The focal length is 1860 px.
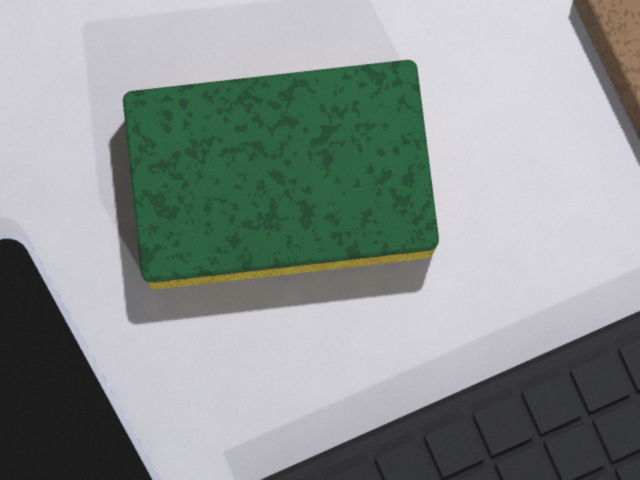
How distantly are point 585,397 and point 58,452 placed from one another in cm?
18.9

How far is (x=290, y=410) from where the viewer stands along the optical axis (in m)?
0.67

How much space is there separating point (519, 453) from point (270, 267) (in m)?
0.11

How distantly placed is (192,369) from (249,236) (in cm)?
5.8

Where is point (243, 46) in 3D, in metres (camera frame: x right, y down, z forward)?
(-0.029, -0.072, 0.692)

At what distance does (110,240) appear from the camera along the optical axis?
682 millimetres

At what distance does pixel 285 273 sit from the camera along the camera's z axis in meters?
0.67

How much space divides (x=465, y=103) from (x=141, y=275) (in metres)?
0.14

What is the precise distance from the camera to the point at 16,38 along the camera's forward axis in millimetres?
692

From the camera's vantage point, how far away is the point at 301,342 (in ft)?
2.22

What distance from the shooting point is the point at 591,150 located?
0.69 m

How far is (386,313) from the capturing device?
67.8 cm

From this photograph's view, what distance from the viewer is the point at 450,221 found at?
0.68 meters

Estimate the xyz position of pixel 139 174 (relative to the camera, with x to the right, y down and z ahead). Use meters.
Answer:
(-0.064, -0.023, 0.655)

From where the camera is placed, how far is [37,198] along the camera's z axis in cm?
68.4

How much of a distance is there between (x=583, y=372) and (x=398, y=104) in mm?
116

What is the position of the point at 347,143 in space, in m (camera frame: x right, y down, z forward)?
(0.010, -0.034, 0.657)

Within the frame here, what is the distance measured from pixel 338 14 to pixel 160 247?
115 millimetres
